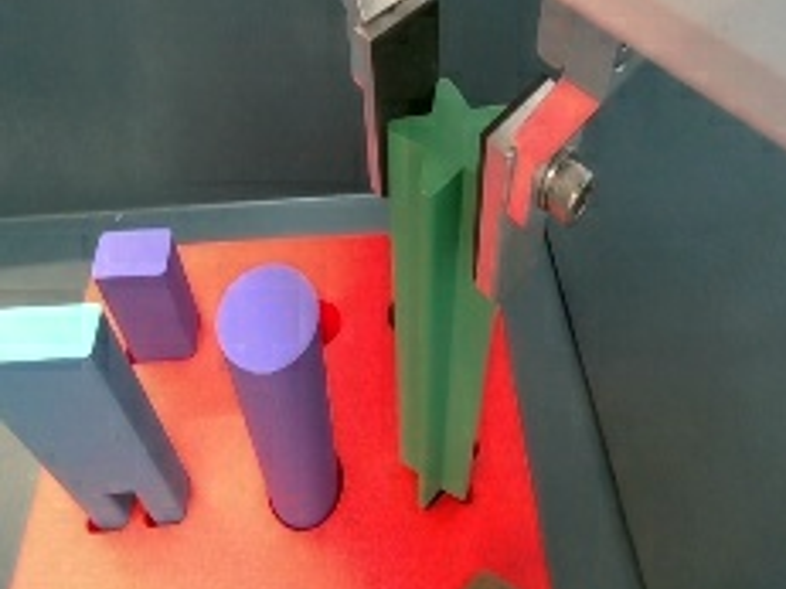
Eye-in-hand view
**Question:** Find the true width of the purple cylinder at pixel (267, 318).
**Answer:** roughly 2.8 cm

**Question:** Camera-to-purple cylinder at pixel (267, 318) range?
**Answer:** roughly 17.0 cm

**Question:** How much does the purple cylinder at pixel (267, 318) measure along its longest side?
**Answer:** roughly 10.2 cm

